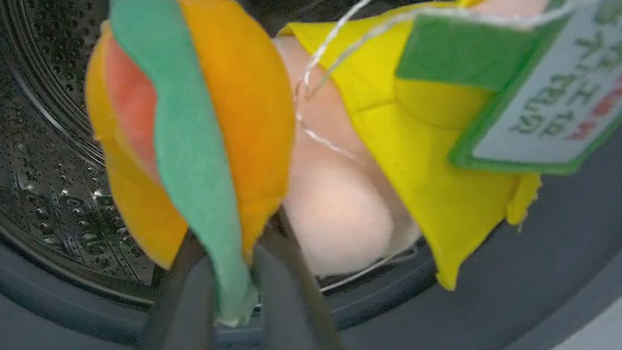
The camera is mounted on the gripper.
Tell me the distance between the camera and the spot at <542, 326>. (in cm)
17.3 centimeters

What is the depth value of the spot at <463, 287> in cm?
20.1 centimeters

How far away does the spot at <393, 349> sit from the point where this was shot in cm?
20.8 centimeters

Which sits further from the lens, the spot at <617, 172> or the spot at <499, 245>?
the spot at <499, 245>

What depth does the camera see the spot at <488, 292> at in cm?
19.0 centimeters

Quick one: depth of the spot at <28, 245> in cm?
21.3 centimeters

